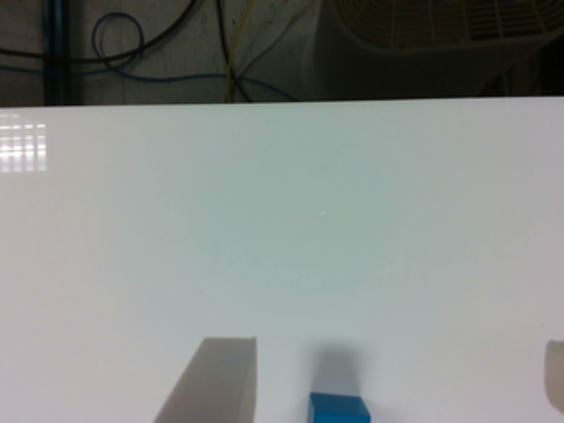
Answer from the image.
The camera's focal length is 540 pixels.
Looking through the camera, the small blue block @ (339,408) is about 28.5cm away.
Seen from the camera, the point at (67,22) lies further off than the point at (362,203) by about 94.9cm.
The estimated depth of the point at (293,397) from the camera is 30.5cm.
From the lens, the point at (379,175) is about 30.4cm away.
